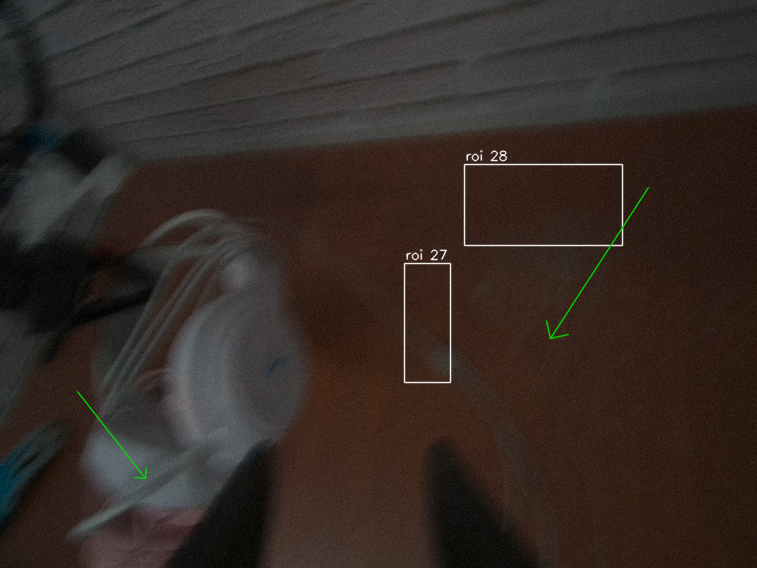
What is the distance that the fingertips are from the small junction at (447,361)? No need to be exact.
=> Roughly 26 centimetres
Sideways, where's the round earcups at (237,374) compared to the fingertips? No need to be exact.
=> Left by 6 centimetres
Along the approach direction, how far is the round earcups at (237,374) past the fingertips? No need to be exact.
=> Roughly 7 centimetres
